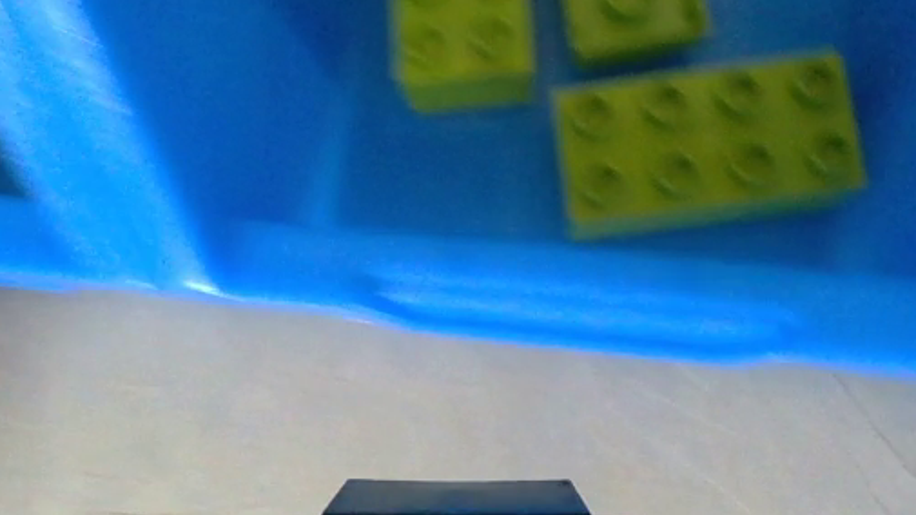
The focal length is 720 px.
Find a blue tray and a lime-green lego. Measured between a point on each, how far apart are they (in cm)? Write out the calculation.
Blue tray: pixel (155, 28), depth ≈ 10.5 cm
Lime-green lego: pixel (706, 145), depth ≈ 15.6 cm
Difference across the image ≈ 10.1 cm
Depth difference = 15.6 - 10.5 = 5.1 cm
Straight-line distance = sqrt(difference across the image^2 + depth difference^2) = sqrt(10.1^2 + 5.1^2) = 11.3 cm
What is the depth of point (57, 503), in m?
0.188
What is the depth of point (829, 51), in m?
0.155
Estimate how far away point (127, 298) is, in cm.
19.4
